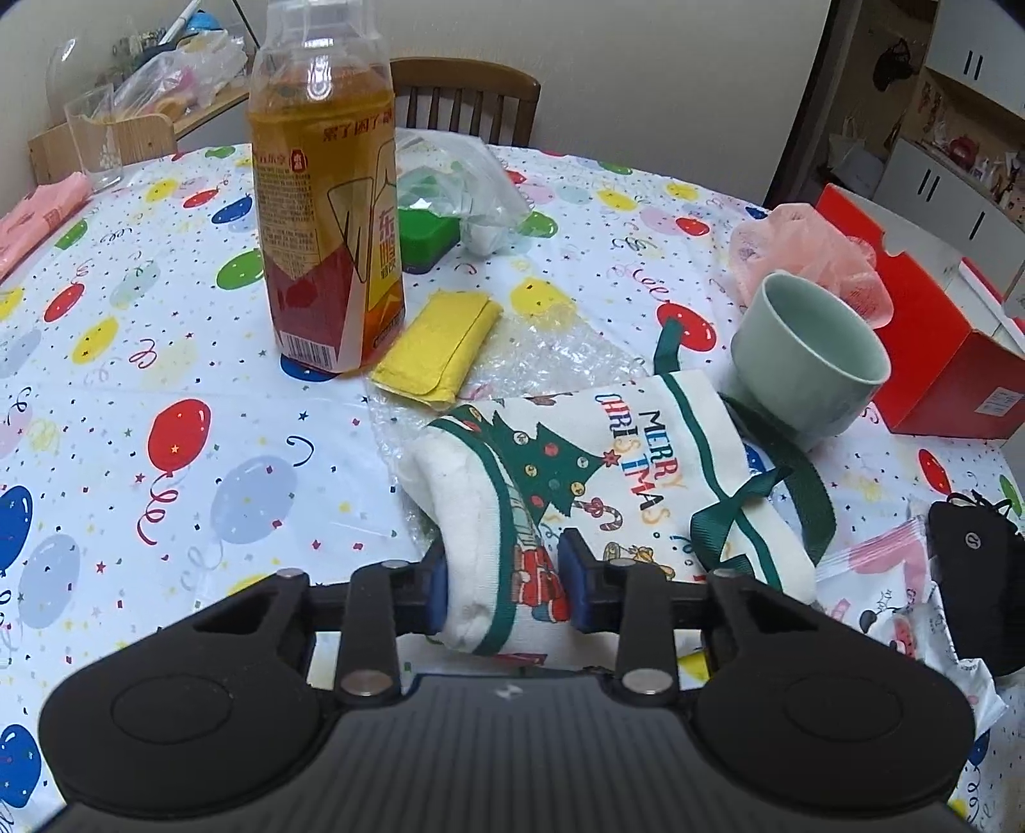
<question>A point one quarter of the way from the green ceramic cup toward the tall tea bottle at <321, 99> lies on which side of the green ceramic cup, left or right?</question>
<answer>left</answer>
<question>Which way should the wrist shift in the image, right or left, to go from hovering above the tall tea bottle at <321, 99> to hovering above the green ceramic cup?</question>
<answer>right</answer>
